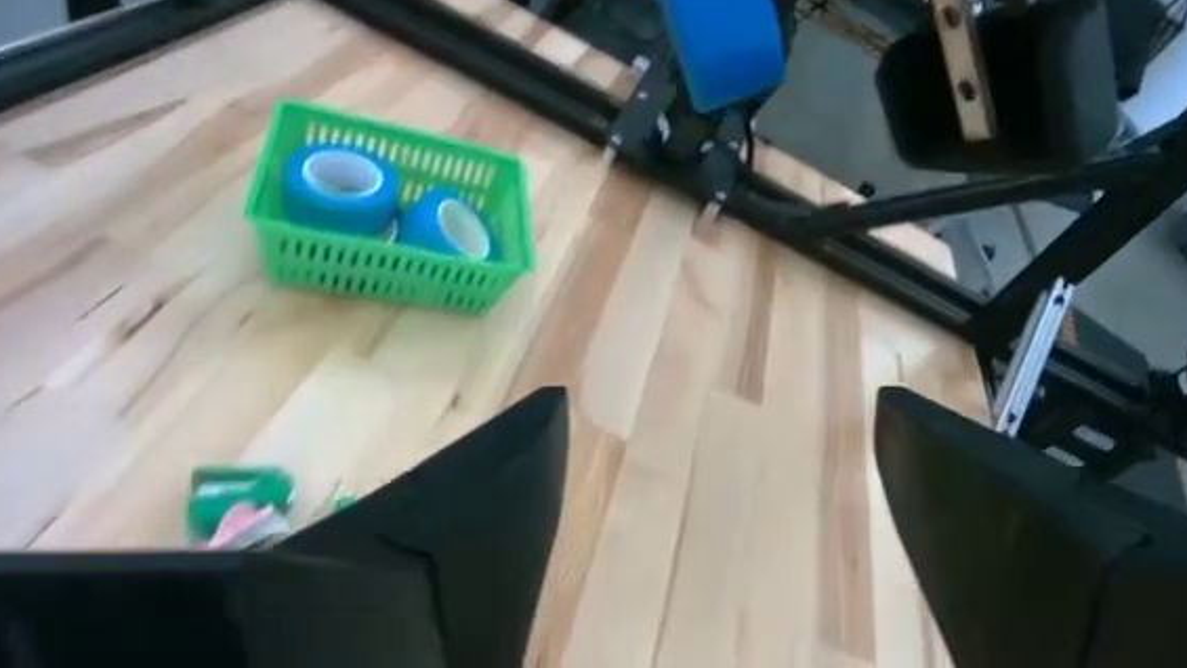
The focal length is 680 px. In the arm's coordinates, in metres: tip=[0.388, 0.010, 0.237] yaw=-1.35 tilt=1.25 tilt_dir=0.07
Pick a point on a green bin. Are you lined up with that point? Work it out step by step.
Green bin: at (391, 206)
Spot straight below the gripper: below the image
Error right in the image ≈ -0.100 m
Error up in the image ≈ 0.270 m
Image right, in the arm's axes = (cos(yaw), sin(yaw)) = (cos(-1.35), sin(-1.35)) = (0.219, -0.976)
Image up, in the arm's axes = (-sin(yaw), cos(yaw)) = (0.976, 0.219)
Move = error right × image right + error up × image up = -0.100 × (0.219, -0.976) + 0.270 × (0.976, 0.219) = (0.242, 0.157) m
New position = tip + move = (0.388, 0.010) + (0.242, 0.157) = (0.630, 0.167) m
Length of the move = √(0.242² + 0.157²) = 0.288 m
Lined up (within 0.02 m)? 0.288 ≥ 0.02, so no
